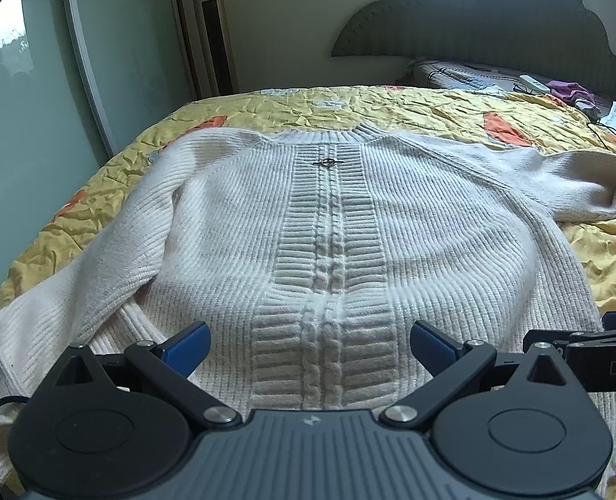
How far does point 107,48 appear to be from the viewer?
73.6 cm

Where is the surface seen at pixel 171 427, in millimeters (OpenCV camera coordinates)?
(-28, 37, 51)

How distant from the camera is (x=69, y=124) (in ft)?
2.21

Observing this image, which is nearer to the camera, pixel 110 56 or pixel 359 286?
pixel 359 286

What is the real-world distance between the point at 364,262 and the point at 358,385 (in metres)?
0.10

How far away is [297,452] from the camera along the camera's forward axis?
4.8cm

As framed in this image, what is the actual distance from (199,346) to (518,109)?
0.83 metres

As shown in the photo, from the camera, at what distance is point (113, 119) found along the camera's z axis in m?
0.85

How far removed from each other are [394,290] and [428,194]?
0.496 feet

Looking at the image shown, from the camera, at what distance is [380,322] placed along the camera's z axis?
0.573ft

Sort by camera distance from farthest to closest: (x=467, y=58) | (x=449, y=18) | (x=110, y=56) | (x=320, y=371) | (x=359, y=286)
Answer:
(x=467, y=58) → (x=449, y=18) → (x=110, y=56) → (x=359, y=286) → (x=320, y=371)

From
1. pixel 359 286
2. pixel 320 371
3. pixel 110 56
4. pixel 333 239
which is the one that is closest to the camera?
pixel 320 371

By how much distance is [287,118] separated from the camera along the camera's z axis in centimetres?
54.3

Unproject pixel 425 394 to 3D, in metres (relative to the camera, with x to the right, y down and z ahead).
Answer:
(0.029, 0.035, 0.066)

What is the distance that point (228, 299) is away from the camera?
8.20 inches

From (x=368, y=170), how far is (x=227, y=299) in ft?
0.77

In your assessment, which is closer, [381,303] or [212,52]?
[381,303]

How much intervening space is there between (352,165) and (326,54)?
1.26 m

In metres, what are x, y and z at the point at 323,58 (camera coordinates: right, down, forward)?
(0.074, -0.946, 1.315)

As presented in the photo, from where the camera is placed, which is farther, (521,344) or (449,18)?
(449,18)

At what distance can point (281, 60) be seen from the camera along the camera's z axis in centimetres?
132.4

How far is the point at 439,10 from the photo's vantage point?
3.480ft

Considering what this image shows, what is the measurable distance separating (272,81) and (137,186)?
1.36 meters
